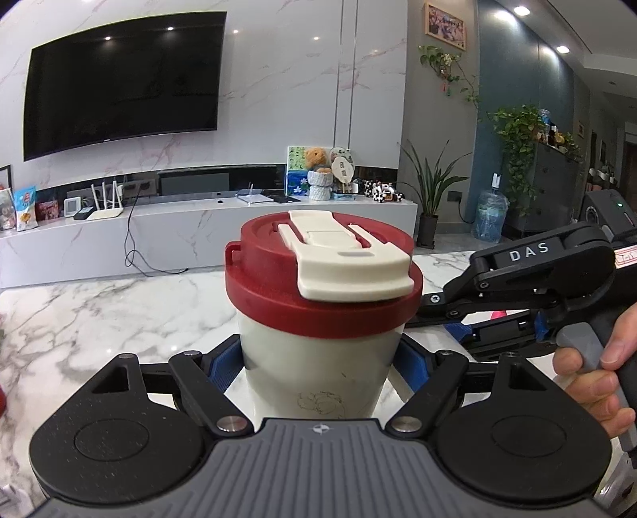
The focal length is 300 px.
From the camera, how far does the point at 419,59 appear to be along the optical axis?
1.673 metres

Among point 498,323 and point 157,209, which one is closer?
point 498,323

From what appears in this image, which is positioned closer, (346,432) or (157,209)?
(346,432)

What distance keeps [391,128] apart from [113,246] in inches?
72.17

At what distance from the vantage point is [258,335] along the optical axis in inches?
3.91

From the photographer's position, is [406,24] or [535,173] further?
[535,173]

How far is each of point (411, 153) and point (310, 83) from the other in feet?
2.842

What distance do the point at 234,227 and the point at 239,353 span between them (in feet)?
4.672

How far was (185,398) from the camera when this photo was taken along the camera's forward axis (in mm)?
72

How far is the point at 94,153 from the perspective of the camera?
4.024ft

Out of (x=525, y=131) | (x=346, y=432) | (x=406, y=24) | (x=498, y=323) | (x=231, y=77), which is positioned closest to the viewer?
(x=346, y=432)

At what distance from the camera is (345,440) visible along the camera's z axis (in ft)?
0.180

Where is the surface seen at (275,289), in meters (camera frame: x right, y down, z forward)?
(-0.014, 0.007, 0.092)

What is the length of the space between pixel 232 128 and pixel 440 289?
1.455 m

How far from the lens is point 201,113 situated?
1.316m

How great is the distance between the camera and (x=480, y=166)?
218.8cm

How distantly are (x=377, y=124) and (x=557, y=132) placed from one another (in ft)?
8.086

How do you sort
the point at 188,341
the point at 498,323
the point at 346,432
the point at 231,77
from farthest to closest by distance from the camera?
1. the point at 231,77
2. the point at 188,341
3. the point at 498,323
4. the point at 346,432

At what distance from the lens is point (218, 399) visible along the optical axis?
6.9 centimetres

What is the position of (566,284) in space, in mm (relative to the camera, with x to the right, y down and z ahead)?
(133, 10, 119)

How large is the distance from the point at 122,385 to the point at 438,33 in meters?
2.576

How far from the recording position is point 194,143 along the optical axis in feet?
4.751

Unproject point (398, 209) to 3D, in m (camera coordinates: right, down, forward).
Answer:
(0.479, -0.346, 1.755)
